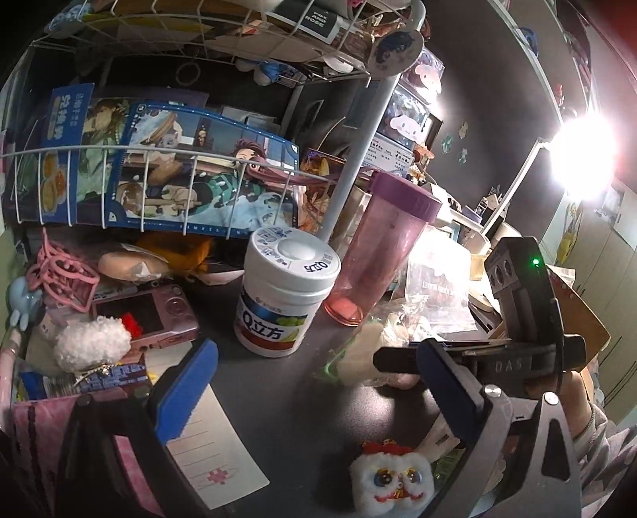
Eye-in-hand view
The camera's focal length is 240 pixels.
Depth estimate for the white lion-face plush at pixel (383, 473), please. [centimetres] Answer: I'd say 11.5 cm.
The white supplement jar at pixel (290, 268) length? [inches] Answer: Maybe 4.4 in.
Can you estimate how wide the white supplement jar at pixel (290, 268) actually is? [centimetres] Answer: It measures about 6.0 cm.
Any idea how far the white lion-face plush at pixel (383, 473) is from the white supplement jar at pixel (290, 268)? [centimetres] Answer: Looks like 15.6 cm.
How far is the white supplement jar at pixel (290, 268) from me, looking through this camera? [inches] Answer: Depth: 6.2 in.
